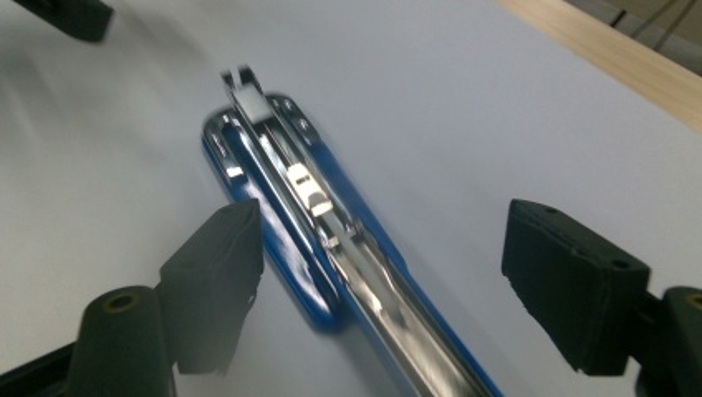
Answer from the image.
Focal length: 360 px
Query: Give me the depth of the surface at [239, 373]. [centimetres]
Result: 14.2 cm.
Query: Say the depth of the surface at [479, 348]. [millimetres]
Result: 151 mm.
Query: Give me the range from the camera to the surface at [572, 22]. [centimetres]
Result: 32.8 cm.
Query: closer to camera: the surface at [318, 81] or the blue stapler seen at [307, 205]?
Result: The blue stapler seen at [307, 205].
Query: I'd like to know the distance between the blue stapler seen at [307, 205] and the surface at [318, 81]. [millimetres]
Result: 117 mm.
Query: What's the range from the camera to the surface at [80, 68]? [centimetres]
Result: 23.4 cm.
